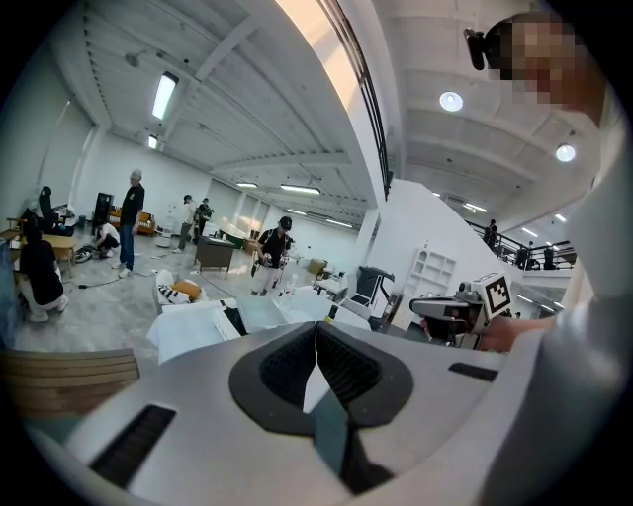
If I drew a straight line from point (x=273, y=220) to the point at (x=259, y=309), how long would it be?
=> 5.99 meters.
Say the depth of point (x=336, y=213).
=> 5.71 meters.
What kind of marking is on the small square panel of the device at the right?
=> A black-and-white square marker pattern
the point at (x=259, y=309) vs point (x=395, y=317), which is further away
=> Point (x=395, y=317).
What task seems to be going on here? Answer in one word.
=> Recording
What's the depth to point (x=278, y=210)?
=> 6.21 meters.
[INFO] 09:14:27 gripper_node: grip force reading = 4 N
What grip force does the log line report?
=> 4 N
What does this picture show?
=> A fisheye view over a gripper in a large white room, where several people stand or crouch among furniture and scattered items.
